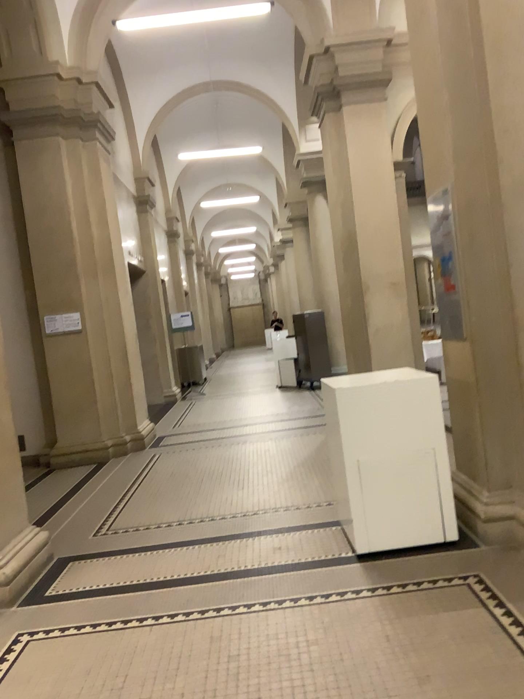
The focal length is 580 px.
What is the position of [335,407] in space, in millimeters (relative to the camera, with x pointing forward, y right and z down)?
(3406, 426, 348)

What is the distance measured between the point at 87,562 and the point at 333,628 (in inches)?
72.6

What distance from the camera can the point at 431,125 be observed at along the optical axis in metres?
3.47

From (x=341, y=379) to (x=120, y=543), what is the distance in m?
1.95

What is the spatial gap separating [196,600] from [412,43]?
3.59 metres

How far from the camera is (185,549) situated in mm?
3799

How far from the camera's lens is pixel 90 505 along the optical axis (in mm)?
4906

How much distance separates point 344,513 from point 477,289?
166cm

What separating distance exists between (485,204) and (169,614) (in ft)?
9.13

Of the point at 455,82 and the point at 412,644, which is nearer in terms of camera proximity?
the point at 412,644

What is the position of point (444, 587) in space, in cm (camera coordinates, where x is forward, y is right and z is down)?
(288, 90, 119)

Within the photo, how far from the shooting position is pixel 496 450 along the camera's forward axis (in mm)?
3342

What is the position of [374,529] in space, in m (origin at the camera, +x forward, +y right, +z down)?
(3.36, 0.64, 1.05)

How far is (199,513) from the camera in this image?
4.44 metres

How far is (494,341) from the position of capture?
331cm

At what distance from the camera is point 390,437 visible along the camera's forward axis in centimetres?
335

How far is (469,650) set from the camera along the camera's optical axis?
7.72 ft

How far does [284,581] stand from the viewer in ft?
10.4

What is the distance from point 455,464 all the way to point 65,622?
244 centimetres
